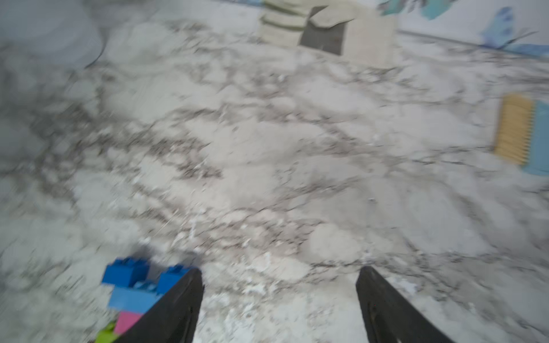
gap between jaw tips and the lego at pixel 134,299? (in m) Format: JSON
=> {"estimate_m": 0.208}
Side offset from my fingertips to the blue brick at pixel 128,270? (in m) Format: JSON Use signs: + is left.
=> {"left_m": 0.166}
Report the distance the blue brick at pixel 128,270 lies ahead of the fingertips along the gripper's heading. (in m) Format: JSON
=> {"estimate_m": 0.082}
